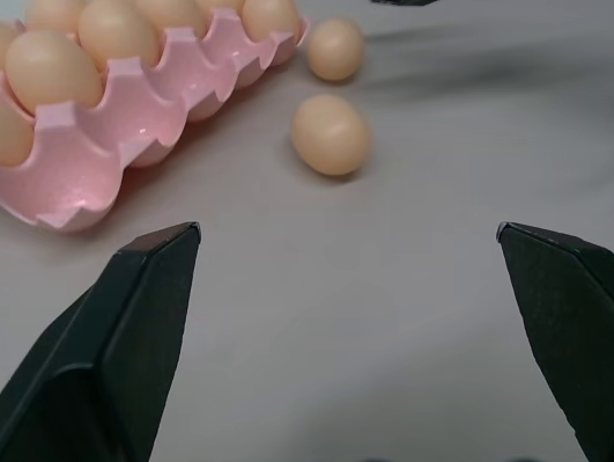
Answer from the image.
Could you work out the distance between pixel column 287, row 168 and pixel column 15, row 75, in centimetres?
Best guess: 13.4 cm.

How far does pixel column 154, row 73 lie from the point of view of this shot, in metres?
Close to 0.238 m.

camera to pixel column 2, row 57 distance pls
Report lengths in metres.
0.213 m or so.

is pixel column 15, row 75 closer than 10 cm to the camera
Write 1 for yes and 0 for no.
0

